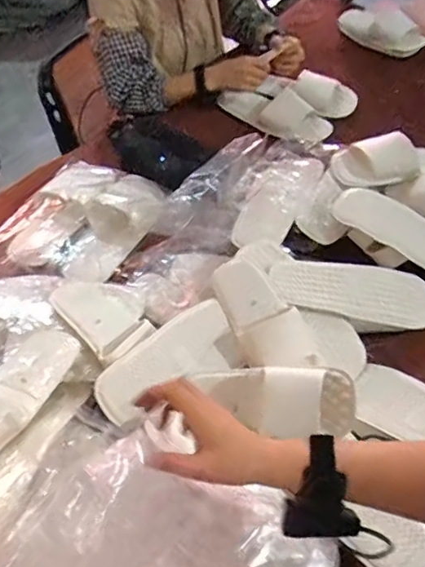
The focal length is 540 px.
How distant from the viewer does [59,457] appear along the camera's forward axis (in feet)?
2.016

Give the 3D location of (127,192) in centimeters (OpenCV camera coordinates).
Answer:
(-15.6, -16.8, 99.1)

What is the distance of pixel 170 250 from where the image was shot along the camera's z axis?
3.076ft

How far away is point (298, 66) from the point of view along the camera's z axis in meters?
1.225

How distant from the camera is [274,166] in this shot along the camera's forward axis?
96.9 centimetres

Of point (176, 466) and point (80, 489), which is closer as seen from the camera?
point (176, 466)

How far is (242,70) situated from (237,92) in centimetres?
5.4

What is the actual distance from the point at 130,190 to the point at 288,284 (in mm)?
368

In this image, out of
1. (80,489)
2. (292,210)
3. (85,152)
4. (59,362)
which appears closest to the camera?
(80,489)

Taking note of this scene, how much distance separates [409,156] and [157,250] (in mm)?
480

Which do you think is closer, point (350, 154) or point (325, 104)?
point (350, 154)

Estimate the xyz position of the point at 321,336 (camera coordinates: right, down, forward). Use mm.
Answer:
(159, 77, 781)

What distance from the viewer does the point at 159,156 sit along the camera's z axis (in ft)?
3.522

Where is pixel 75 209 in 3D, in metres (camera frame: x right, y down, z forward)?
(-0.244, -0.132, 0.960)

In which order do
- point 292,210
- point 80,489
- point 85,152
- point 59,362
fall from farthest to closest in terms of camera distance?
point 85,152 > point 292,210 > point 59,362 > point 80,489

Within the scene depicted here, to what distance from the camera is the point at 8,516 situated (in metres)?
0.556

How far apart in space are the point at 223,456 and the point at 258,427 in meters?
0.233

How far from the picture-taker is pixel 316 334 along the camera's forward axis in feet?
2.543

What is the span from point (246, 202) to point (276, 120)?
31.4 cm

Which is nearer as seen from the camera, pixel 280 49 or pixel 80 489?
pixel 80 489

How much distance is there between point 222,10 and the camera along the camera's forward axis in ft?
4.496

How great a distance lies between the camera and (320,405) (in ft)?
2.212

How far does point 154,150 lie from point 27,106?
1.464 m
